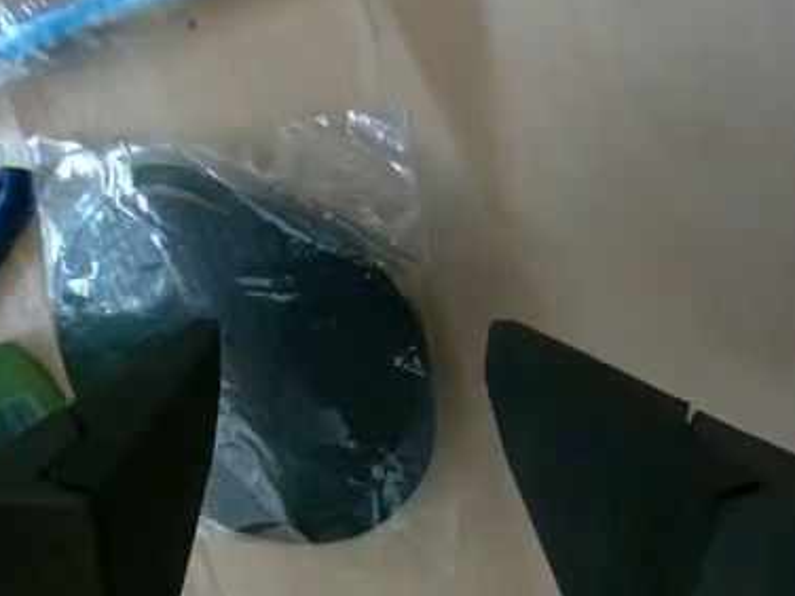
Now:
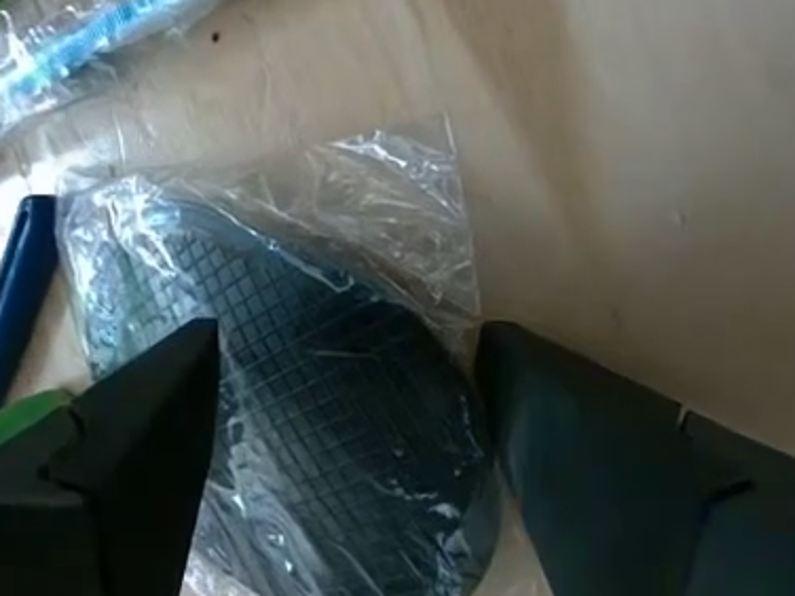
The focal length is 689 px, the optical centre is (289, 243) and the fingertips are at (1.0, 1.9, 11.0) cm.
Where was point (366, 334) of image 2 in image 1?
[332, 281]
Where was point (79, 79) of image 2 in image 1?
[61, 50]
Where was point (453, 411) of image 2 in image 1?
[403, 342]
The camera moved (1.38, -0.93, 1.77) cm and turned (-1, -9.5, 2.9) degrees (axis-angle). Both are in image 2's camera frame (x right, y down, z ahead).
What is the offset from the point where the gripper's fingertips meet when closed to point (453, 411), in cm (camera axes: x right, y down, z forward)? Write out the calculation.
Same point in image 1: (403, 342)
Lens distortion: small
With the camera's turn undone = (403, 342) rotated by (1, 9.5, -2.9) degrees = (529, 325)
Disparity in y = 325 − 411 = -86 px
Pixels from centre = 325 − 243 = 82 px
Depth = (focal length × move down − pixels from centre × move ahead) / disparity = (689 × (-0.93) − 82 × 1.77) / (-86) = (-640.77 − 145.14) / (-86) = -785.91 / (-86) = 9.1 cm
Right of the camera = (x − centre x) × depth / focal length = (453 − 289) × 9.1 / 689 = 2.2 cm
Down from the camera = (y − centre y) × depth / focal length = (411 − 243) × 9.1 / 689 = 2.2 cm
Offset = (right, down, depth) − fingertips = (2.2, 2.2, 9.1) − (1.0, 1.9, 11.0) = (1.2, 0.3, -1.9) cm
Is that point where the fingertips would close? yes
